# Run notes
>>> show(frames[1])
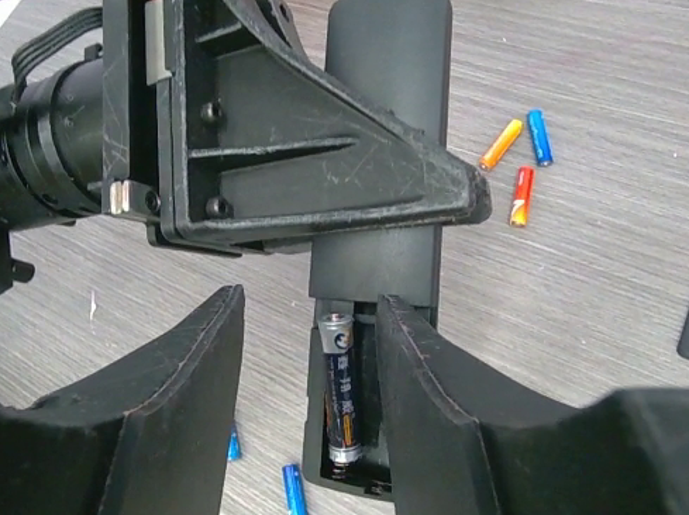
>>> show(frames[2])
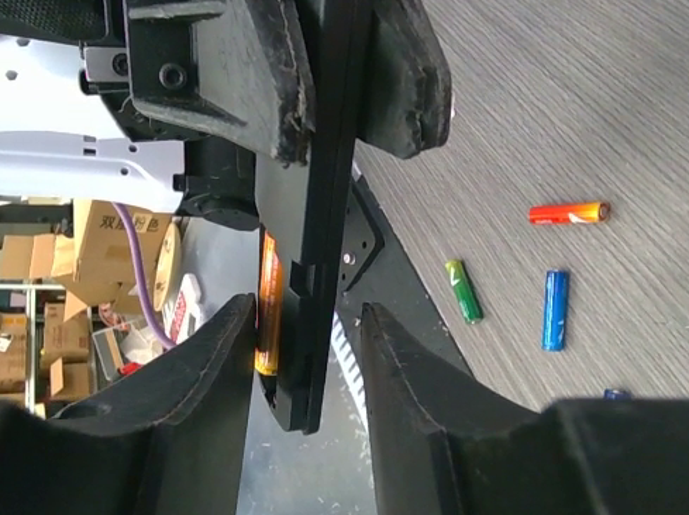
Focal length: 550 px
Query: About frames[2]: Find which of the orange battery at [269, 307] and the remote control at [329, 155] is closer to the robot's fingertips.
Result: The orange battery sits closer.
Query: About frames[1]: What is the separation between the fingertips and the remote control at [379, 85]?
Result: 3 in away.
